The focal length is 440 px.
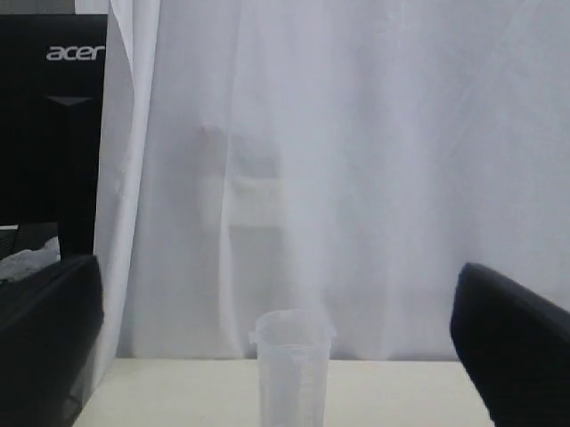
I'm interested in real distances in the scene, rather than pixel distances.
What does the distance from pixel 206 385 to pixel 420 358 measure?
0.339 metres

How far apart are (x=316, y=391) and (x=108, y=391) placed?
0.332 metres

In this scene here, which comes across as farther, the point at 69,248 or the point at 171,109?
the point at 69,248

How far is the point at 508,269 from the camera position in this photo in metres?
0.684

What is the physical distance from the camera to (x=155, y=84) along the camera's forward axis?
582 mm

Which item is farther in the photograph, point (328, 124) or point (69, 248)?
point (69, 248)

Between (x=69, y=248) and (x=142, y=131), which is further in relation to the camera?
(x=69, y=248)

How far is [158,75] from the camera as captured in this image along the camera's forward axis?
1.902 ft

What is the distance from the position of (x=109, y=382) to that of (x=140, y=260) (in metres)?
0.176

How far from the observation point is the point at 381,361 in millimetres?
694

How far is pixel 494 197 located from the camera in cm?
65.7

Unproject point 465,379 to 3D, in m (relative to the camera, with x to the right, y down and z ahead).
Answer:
(0.269, 0.275, 0.656)

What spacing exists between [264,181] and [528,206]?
39.7cm

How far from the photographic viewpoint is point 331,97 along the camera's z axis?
0.610 m

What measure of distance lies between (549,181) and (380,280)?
0.287m

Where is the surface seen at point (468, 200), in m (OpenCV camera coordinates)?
(0.274, 0.010, 0.656)

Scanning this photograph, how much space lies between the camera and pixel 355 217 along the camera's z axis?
0.651 metres

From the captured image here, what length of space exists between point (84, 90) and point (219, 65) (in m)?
0.273

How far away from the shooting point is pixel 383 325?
27.27 inches

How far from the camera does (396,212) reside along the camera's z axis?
65.3cm

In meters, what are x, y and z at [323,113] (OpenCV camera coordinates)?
(0.056, -0.112, 0.613)
